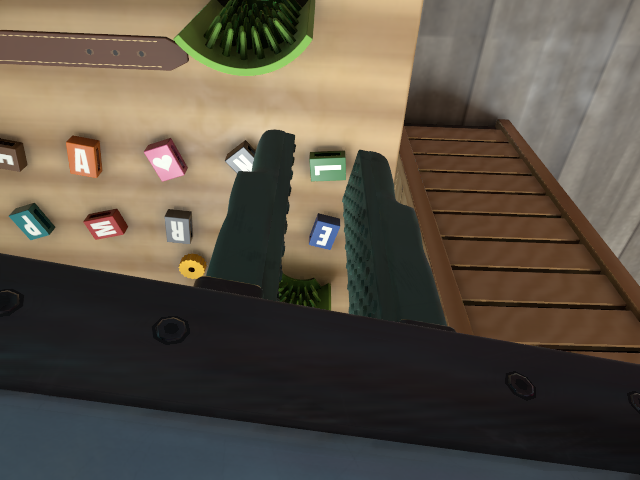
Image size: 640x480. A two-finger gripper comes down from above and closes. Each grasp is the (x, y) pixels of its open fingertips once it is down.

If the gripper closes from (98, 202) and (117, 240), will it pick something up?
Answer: Yes

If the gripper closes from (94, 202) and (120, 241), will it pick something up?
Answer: Yes

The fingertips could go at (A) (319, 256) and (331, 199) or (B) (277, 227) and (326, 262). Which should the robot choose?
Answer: A

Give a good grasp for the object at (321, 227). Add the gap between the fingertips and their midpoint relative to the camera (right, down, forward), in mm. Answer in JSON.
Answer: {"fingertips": [[301, 224], [347, 234]], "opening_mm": 45, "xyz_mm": [4, -10, 427]}

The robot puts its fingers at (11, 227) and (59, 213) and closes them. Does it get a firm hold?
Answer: Yes

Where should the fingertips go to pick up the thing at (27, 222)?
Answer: [[14, 225], [55, 213]]

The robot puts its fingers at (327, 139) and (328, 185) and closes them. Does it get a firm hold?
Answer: Yes

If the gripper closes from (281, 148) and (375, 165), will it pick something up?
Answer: Yes

